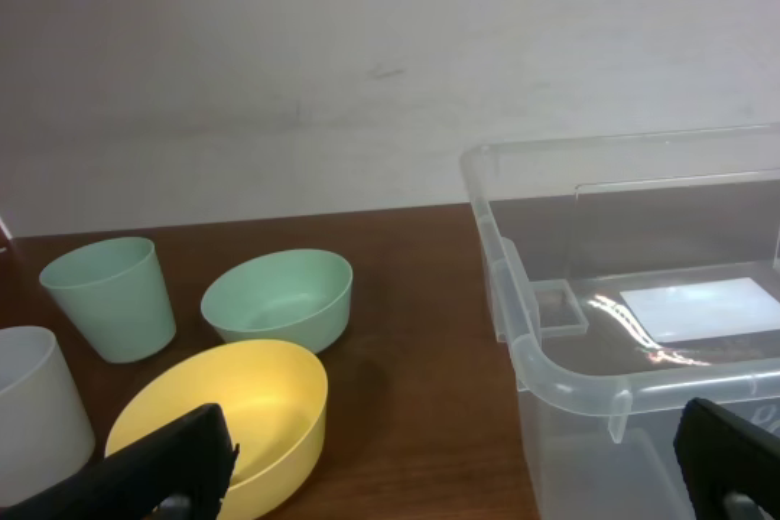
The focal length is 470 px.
<question>If the gripper is at the image centre, which way, left or right, must it move in the image to get away from the yellow bowl @ (260, 376)?</question>
<answer>right</answer>
<question>Suppose you trimmed away the right half of the picture. Would most of the yellow bowl @ (260, 376) remain?</question>
<answer>yes</answer>
<question>Suppose the container @ (704, 252) gets bumped leftward in the photo. Does that move it toward the centre?</question>
<answer>yes</answer>
